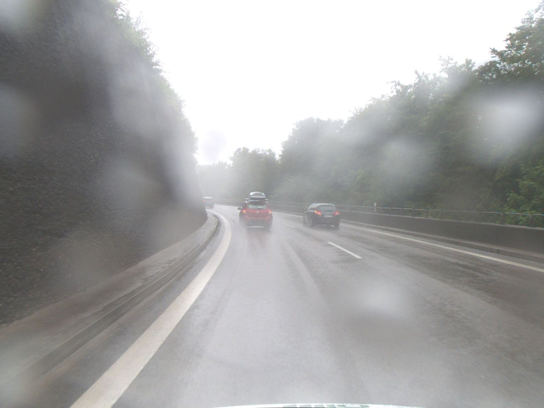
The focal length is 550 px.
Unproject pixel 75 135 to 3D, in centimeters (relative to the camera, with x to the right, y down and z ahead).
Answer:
(-341, -114, 971)

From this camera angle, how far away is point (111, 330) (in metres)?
6.55

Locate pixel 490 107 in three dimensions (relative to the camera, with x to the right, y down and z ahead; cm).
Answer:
(1885, -794, 4654)

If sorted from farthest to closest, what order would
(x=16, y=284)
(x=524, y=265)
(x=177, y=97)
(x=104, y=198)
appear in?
(x=177, y=97) → (x=524, y=265) → (x=104, y=198) → (x=16, y=284)

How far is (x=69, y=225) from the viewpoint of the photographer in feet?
27.3

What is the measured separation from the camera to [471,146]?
1735 inches

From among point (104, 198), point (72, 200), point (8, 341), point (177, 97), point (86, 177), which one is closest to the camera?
point (8, 341)

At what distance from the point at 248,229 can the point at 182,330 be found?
21.9 meters

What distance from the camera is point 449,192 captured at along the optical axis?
54898mm

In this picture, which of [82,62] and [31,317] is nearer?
[31,317]

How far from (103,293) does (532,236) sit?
13625 mm

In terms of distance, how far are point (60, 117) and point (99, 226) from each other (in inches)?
75.9

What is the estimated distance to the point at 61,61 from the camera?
33.0 feet

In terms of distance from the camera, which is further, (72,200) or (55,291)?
(72,200)

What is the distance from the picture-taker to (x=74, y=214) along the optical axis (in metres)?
8.79

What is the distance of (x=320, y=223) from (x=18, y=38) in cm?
2547

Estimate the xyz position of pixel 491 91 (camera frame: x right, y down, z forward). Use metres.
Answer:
(17.80, -8.68, 43.76)

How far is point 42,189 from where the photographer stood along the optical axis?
7.78 meters

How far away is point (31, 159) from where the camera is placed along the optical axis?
7607 millimetres

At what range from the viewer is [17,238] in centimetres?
662

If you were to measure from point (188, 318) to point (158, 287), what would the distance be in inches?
90.6

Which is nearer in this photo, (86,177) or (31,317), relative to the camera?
(31,317)

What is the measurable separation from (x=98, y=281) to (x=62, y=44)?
433cm
